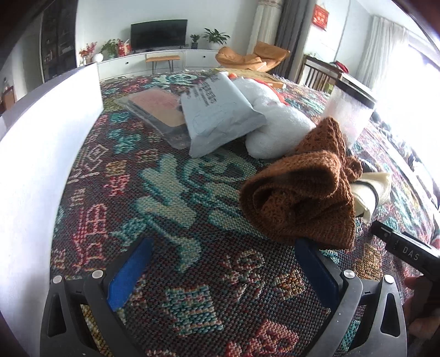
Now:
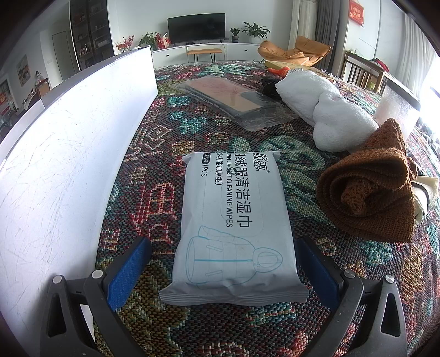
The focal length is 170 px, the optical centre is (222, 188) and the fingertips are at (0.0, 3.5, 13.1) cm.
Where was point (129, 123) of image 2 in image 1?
[72, 146]
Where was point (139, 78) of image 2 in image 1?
[81, 98]
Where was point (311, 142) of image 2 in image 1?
[244, 150]
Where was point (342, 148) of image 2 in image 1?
[276, 154]
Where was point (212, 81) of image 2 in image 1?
[152, 95]
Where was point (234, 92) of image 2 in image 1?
[170, 106]
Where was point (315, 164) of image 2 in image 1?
[244, 174]
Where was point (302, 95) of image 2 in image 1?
[234, 103]
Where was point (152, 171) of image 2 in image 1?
[89, 192]
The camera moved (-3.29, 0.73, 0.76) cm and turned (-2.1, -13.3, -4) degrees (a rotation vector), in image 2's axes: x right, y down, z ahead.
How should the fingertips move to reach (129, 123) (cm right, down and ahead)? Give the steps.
In image 1: (72, 146)
Lens distortion: too large to triangulate
Estimated depth ≈ 17.1 cm
Right of the camera ≈ -11.1 cm
Down from the camera ≈ -7.8 cm
From the fingertips = (right, down, depth) - fingertips = (-11.1, -7.8, 17.1) - (0.0, 3.5, 13.1) = (-11.1, -11.3, 4.0) cm
Between the fingers? no
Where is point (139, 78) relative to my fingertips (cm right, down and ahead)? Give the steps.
In image 1: (81, 98)
Lens distortion: too large to triangulate
Estimated depth ≈ 17.6 cm
Right of the camera ≈ -11.4 cm
Down from the camera ≈ -15.1 cm
From the fingertips = (right, down, depth) - fingertips = (-11.4, -15.1, 17.6) - (0.0, 3.5, 13.1) = (-11.4, -18.6, 4.5) cm
Between the fingers? no
